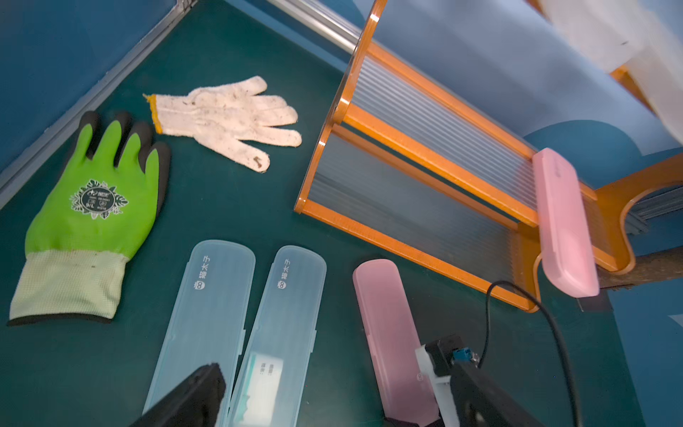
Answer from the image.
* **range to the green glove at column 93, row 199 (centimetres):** 26
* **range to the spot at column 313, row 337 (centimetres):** 30
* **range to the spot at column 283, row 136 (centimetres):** 39
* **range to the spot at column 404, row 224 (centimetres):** 42
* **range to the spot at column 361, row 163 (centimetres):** 43
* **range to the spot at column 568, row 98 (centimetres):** 48
